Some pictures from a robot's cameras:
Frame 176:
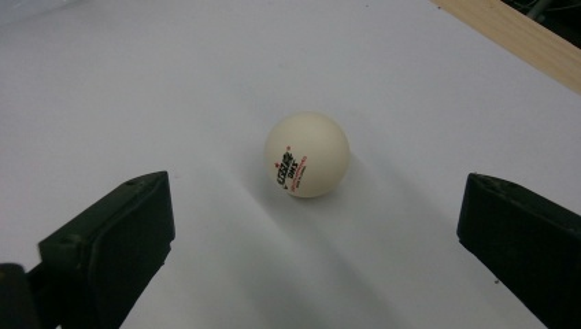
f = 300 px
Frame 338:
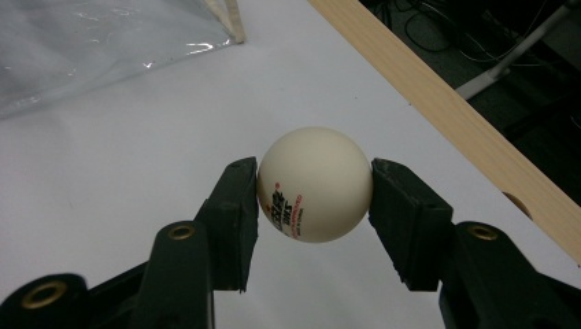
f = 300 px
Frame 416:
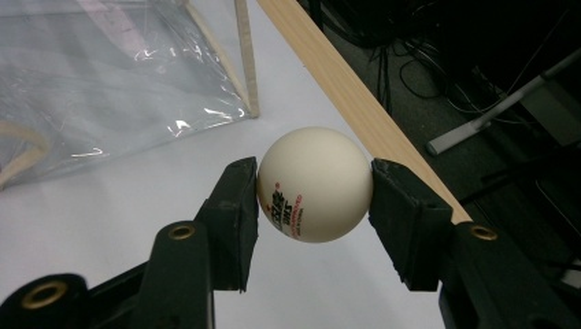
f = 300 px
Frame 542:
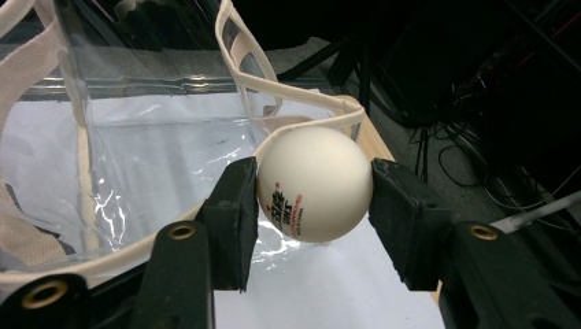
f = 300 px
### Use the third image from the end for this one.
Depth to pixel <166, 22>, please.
approx. 28.9 cm

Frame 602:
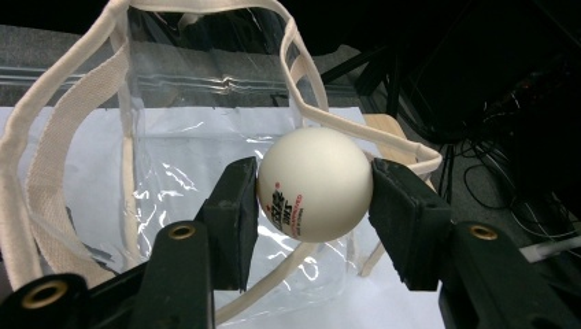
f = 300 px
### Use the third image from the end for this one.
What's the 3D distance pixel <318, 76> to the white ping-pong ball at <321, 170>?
approx. 37.5 cm

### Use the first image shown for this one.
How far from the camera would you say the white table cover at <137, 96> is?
approx. 17.0 cm

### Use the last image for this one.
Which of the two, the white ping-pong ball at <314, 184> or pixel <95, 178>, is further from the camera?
pixel <95, 178>

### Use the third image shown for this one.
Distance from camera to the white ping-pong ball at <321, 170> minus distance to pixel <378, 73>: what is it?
approx. -142.0 cm

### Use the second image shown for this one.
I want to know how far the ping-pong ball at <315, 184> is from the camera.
approx. 8.2 cm

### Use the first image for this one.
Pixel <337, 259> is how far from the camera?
approx. 13.8 cm

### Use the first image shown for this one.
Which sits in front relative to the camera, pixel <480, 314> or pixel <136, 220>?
pixel <136, 220>

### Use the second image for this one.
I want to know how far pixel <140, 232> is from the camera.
approx. 19.8 cm

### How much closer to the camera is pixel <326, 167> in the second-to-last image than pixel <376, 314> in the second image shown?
11.8 cm

